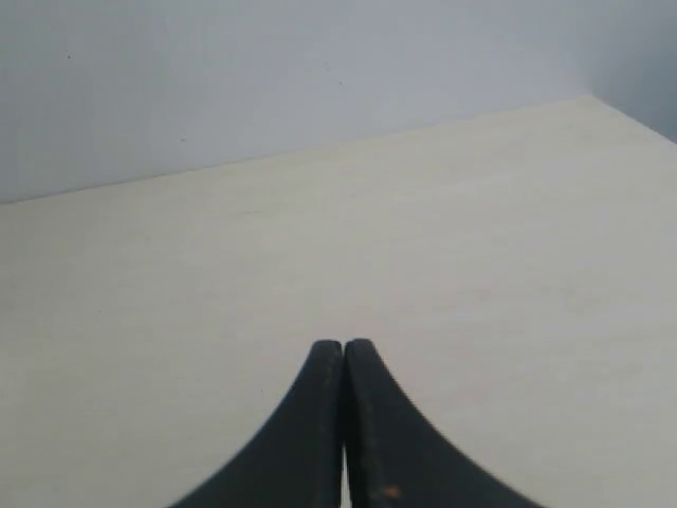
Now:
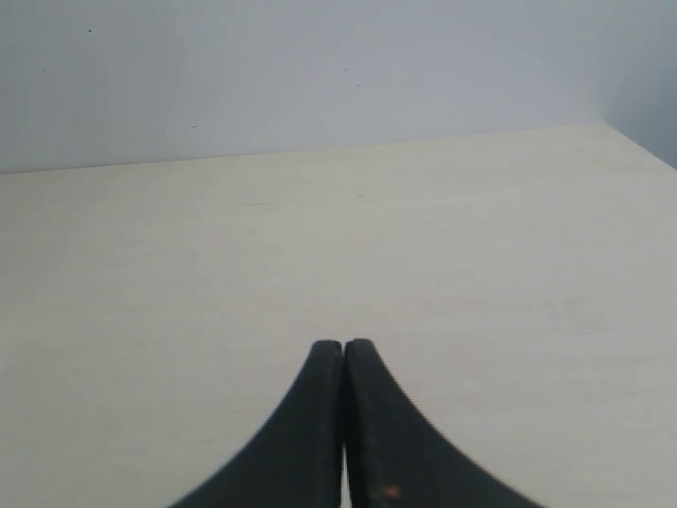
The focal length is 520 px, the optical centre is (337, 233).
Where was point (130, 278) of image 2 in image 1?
[135, 300]
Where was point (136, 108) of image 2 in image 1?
[123, 125]
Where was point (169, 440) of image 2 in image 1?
[187, 460]
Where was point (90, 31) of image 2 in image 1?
[68, 54]
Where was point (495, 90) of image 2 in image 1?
[479, 71]
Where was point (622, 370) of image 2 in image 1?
[622, 349]
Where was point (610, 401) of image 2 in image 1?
[612, 381]
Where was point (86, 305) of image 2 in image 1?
[94, 331]
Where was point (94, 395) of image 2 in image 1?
[111, 421]
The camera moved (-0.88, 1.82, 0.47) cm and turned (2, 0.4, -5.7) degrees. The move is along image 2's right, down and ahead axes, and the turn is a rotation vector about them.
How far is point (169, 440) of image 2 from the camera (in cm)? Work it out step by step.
In image 1: (187, 460)
Lens distortion: small
With the camera's turn undone = (187, 460) rotated by (-2, -0.4, 5.7) degrees = (158, 466)
Shift in y = 466 - 440 = 26 px
Pixels from centre = 466 - 233 = 233 px
Depth = (focal length * move down - pixels from centre * move ahead) / shift = (520 * 1.82 - 233 * 0.47) / 26 = (946.4 - 109.51) / 26 = 836.89 / 26 = 32.2 cm
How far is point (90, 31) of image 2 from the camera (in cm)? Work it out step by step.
In image 1: (68, 54)
Lens distortion: small
With the camera's turn undone = (68, 54) rotated by (-2, -0.4, 5.7) degrees = (85, 48)
Shift in y = 48 - 31 = 17 px
Pixels from centre = 48 - 233 = -185 px
Depth = (focal length * move down - pixels from centre * move ahead) / shift = (520 * 1.82 - (-185) * 0.47) / 17 = (946.4 - (-86.95)) / 17 = 1033.35 / 17 = 60.8 cm
